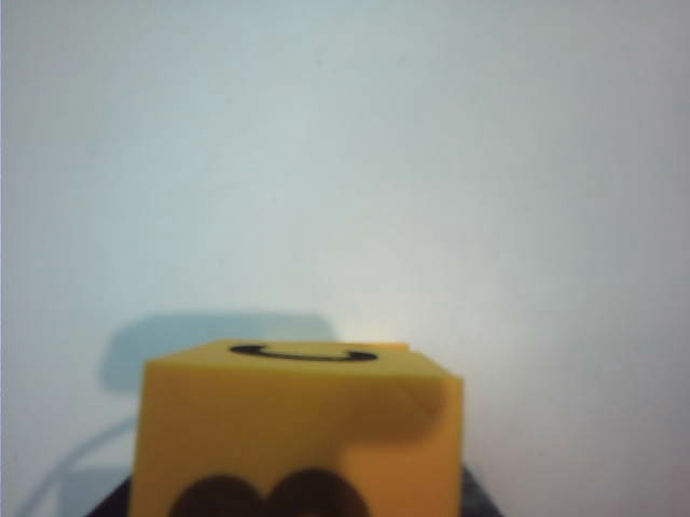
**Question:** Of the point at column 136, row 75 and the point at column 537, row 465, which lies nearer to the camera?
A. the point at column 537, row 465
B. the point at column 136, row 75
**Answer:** A

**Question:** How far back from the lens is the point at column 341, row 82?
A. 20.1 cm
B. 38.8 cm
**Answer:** A

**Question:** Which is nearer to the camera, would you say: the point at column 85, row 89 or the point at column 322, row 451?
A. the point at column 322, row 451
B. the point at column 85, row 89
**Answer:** A

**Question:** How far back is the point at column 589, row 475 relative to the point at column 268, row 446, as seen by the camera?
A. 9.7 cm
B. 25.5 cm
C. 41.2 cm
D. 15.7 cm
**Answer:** A

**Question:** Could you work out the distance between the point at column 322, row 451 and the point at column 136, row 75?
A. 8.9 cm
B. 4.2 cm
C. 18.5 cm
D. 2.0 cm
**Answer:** C

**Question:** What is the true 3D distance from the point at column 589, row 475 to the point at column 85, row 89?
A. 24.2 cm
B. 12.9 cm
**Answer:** A

